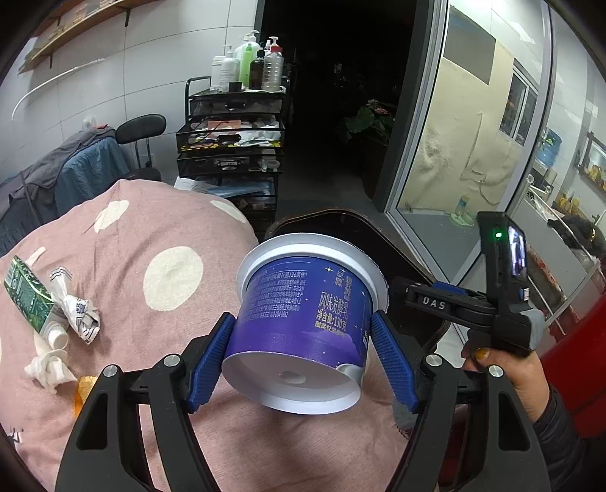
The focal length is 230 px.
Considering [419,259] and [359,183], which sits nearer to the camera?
[419,259]

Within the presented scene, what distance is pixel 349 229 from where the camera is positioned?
1.472 ft

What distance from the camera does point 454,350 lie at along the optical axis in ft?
2.95

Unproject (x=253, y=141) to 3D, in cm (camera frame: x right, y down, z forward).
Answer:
(-15.0, -33.4, 62.2)

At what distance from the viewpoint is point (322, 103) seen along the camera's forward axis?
2.93 m

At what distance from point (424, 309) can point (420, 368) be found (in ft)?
0.42

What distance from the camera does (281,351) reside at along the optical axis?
0.251 feet

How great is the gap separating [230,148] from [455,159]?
165.5 centimetres

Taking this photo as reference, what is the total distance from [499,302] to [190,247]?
291mm

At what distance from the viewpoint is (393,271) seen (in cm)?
39.4

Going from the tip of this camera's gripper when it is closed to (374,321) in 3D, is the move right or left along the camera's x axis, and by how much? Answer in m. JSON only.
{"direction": "right", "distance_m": 0.035}

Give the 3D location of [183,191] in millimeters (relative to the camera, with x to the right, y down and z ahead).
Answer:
(-193, -100, 327)

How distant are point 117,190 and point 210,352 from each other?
36.7 centimetres

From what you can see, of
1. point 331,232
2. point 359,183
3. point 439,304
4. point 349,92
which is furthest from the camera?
point 349,92

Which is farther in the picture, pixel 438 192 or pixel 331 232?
pixel 438 192

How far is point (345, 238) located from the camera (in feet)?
1.52

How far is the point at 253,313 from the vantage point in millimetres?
93

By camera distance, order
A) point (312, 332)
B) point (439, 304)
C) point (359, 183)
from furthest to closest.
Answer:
1. point (359, 183)
2. point (439, 304)
3. point (312, 332)

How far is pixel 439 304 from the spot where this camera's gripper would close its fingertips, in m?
0.12

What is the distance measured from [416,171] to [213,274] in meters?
1.62

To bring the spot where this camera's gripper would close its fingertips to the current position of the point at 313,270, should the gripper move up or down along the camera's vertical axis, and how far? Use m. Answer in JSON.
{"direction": "up", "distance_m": 0.028}

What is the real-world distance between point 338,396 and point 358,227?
14.81 inches

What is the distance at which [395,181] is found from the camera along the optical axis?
1489 millimetres

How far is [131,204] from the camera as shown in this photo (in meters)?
0.26

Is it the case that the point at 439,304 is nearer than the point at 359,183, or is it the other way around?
the point at 439,304

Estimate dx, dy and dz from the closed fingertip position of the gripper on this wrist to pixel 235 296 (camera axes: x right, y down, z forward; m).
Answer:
(-0.060, 0.002, 0.065)

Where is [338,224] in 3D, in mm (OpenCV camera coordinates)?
(66, -58, 448)
